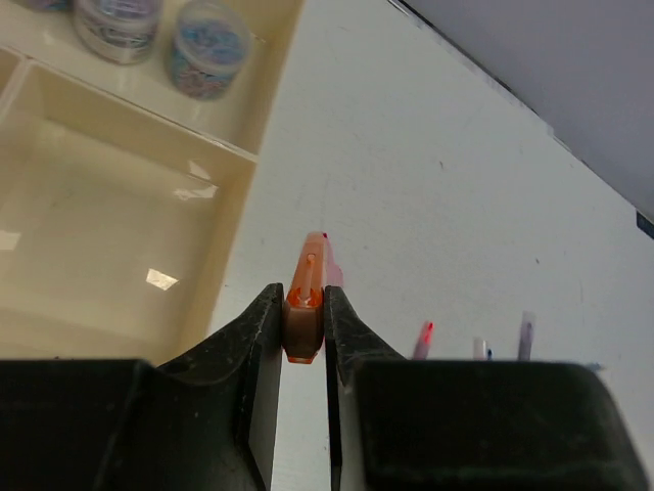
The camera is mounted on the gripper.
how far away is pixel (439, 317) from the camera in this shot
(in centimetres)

44.9 centimetres

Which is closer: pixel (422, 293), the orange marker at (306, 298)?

the orange marker at (306, 298)

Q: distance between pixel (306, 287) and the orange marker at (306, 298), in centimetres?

0.8 centimetres

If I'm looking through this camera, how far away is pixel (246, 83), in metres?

0.377 metres

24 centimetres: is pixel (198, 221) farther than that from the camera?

yes

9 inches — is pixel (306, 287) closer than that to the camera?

yes

